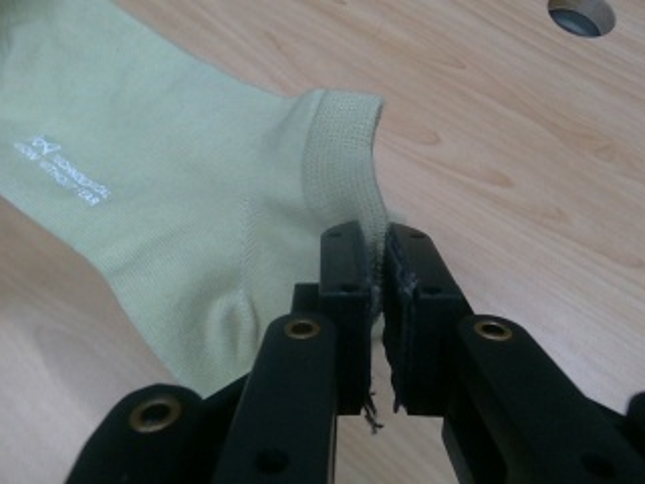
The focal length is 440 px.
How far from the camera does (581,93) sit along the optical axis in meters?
0.289

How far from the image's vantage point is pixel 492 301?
229mm

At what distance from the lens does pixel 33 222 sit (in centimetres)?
24.1

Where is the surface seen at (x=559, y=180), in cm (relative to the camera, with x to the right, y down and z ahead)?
(14.3, -3.7, 26.0)

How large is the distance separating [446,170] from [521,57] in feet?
0.374

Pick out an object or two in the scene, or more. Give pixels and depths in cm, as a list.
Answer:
- ribbed cuff (341,152): 11.6 cm

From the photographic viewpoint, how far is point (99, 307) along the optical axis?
0.223 metres

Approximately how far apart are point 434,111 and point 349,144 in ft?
0.608

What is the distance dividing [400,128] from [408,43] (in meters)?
0.074

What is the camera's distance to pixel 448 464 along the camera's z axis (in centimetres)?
19.9

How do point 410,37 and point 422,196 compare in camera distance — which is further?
point 410,37

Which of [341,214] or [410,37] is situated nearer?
[341,214]

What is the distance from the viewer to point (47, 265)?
0.758ft

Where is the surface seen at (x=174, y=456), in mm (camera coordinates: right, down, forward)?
(-18, 26, 52)

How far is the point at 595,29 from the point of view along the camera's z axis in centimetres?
32.0

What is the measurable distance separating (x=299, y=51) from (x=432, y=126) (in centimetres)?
10.3

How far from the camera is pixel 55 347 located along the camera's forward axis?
8.42 inches

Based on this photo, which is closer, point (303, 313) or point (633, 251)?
point (303, 313)
